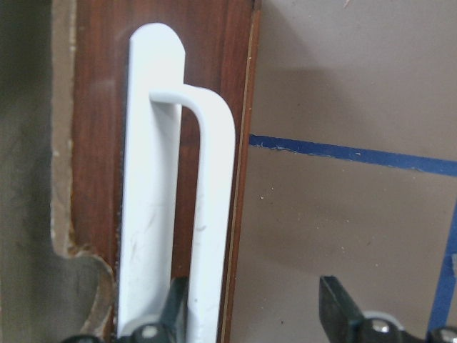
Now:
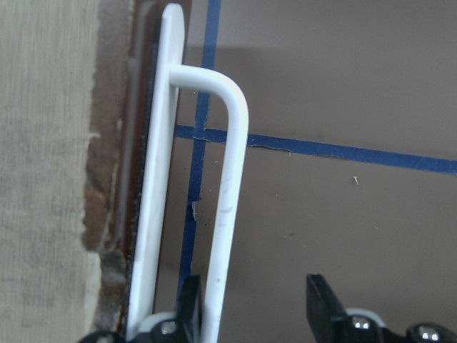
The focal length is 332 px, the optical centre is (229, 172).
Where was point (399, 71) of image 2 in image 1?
out of view
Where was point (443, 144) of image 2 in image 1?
out of view
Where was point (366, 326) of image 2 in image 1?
on the gripper
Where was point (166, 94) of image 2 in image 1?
moved
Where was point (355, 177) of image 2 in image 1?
out of view
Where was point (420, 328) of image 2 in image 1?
on the gripper
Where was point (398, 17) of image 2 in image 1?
out of view
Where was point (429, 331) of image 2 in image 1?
on the gripper
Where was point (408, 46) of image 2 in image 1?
out of view
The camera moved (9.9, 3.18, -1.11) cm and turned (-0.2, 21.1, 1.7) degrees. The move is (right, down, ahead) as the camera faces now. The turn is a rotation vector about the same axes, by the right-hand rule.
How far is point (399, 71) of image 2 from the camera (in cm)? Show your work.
Same point in image 1: out of view, so can't triangulate
Depth ≈ 23.0 cm
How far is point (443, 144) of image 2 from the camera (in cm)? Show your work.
Same point in image 1: out of view, so can't triangulate
Depth ≈ 23.0 cm
